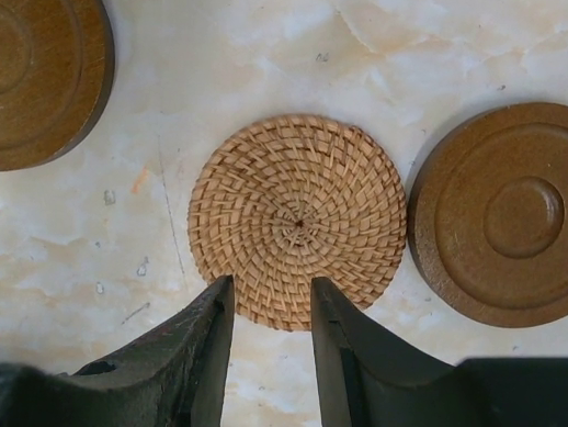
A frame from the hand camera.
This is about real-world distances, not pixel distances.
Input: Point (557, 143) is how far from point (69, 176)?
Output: 0.232 m
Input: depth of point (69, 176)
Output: 0.207 m
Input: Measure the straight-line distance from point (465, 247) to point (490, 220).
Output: 0.018 m
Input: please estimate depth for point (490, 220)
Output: 0.207 m
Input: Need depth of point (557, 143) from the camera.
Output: 0.199 m
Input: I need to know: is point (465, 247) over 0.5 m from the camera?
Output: nope
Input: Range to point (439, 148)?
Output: 0.201 m
